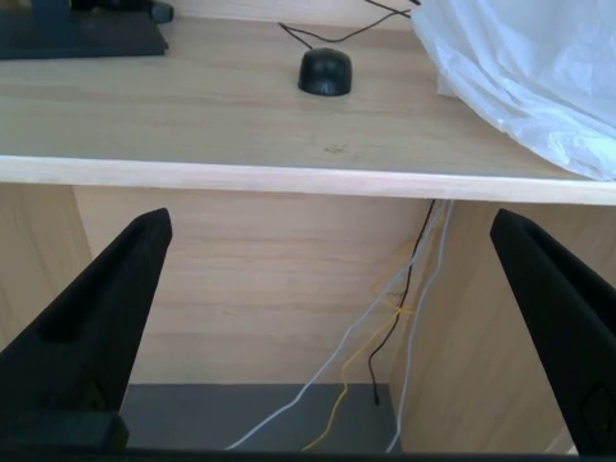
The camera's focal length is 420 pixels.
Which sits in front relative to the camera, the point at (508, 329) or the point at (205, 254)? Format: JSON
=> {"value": "point at (508, 329)"}
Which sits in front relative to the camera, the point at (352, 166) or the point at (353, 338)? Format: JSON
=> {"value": "point at (352, 166)"}
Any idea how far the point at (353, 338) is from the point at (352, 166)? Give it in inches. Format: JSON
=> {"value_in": 30.9}
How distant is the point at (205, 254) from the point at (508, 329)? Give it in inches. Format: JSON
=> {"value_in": 22.1}
